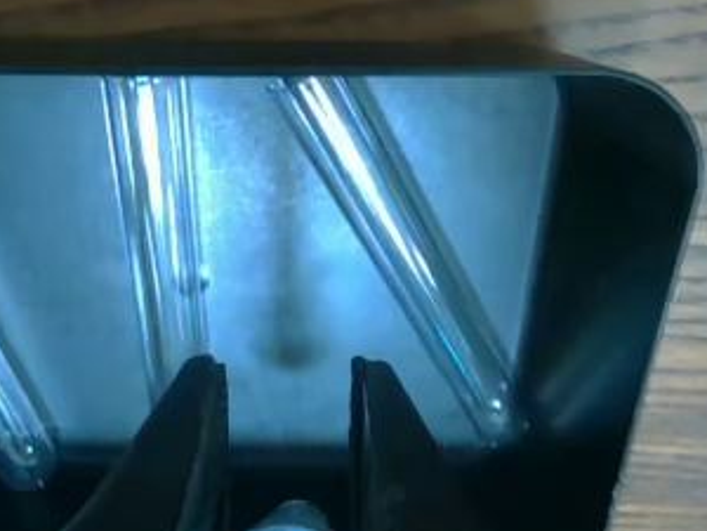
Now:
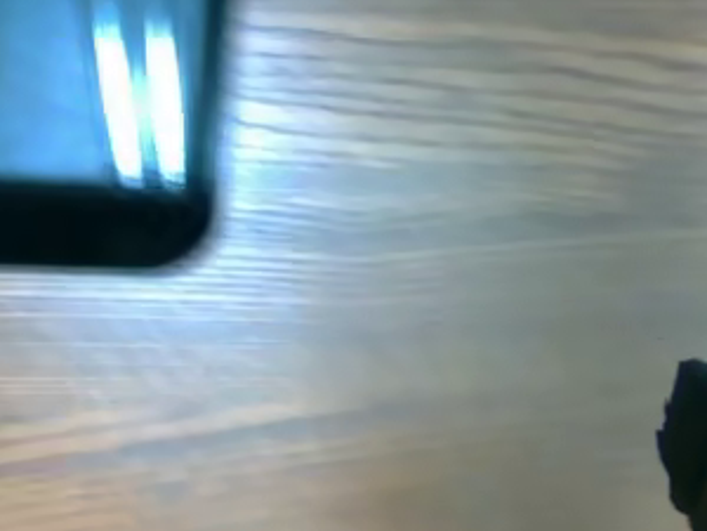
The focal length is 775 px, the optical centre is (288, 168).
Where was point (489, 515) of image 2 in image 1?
out of view
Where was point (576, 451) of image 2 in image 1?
out of view
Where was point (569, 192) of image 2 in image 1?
out of view
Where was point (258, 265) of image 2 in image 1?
hidden
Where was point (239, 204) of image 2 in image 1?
hidden
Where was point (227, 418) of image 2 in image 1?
out of view
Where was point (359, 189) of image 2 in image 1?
out of view
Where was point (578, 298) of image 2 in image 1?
out of view
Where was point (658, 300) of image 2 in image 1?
out of view
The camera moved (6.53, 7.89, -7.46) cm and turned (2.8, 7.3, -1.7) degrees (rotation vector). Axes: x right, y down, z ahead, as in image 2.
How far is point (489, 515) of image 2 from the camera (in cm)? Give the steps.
Same point in image 1: out of view, so can't triangulate
Depth ~ 37.2 cm
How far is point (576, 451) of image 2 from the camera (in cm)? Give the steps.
Same point in image 1: out of view, so can't triangulate
Depth ~ 36.4 cm
